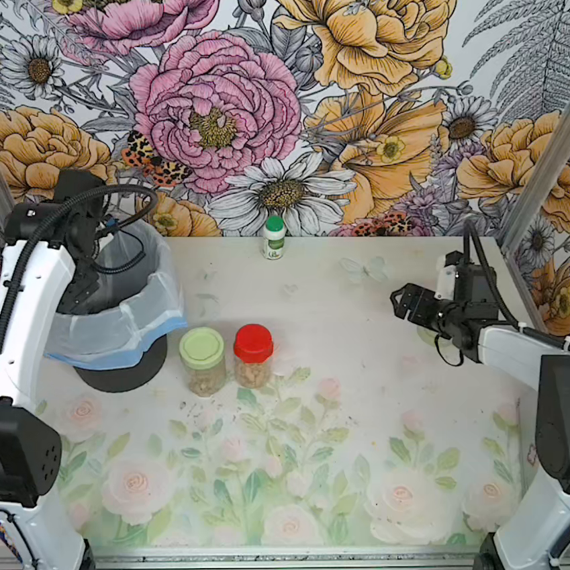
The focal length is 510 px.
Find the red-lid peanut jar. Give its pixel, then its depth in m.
(253, 342), 0.928 m
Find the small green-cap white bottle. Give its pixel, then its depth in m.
(274, 228), 1.133 m
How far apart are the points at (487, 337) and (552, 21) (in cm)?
59.7
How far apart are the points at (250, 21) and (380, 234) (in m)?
0.608
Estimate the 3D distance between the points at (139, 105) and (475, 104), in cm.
66.2
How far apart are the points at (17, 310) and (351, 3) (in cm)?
74.1
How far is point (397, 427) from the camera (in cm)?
94.0
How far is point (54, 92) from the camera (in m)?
0.980
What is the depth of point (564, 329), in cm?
106.2
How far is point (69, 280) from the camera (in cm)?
56.9
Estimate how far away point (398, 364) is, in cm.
102.9
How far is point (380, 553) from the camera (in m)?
0.821
